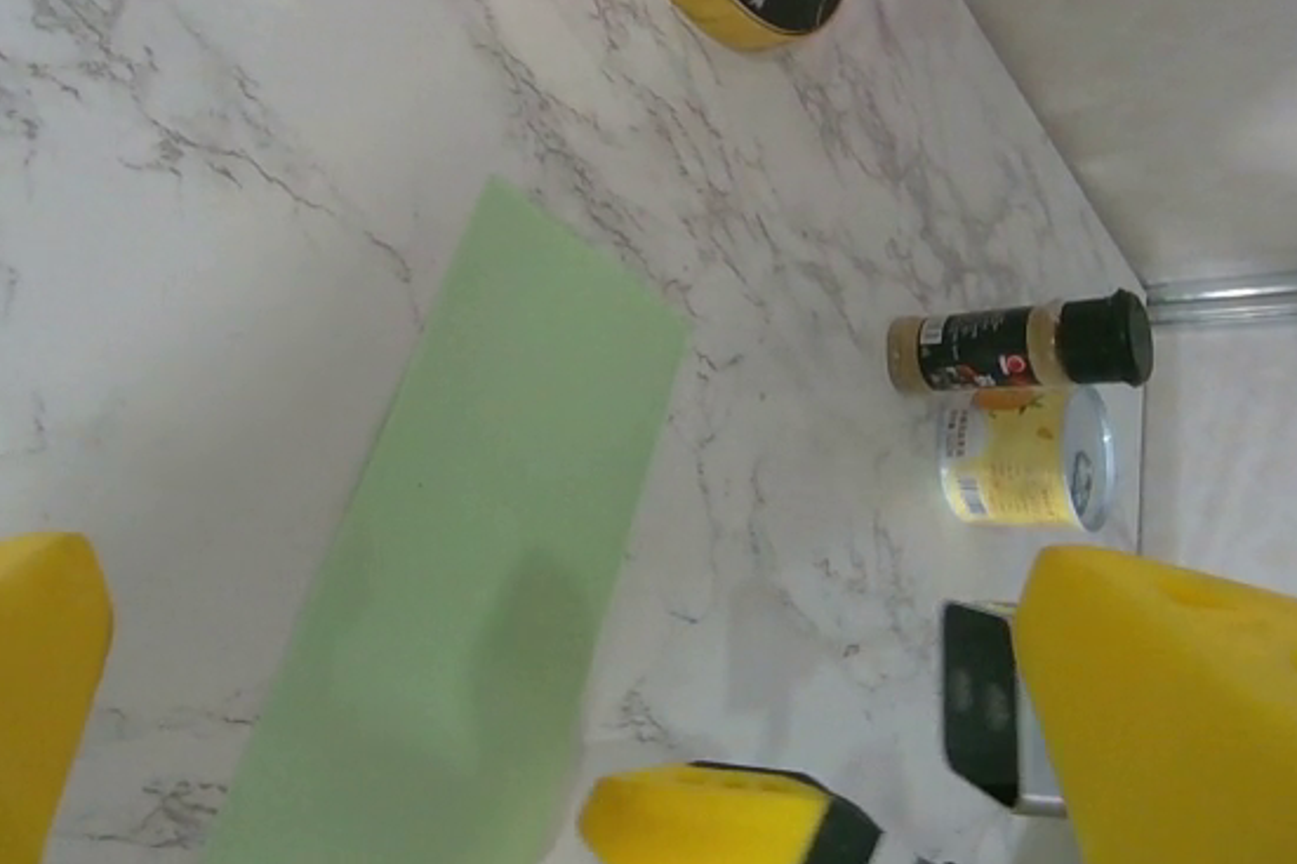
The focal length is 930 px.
Could you estimate how far the bottle at x=1098, y=340 is from the camera?
Answer: 38.4 cm
Is the bottle at x=1098, y=340 small enough across to fit a 2 cm opening?
Answer: No
Could you estimate how far the green sheet at x=410, y=747 is from the camera?
Answer: 24.3 cm
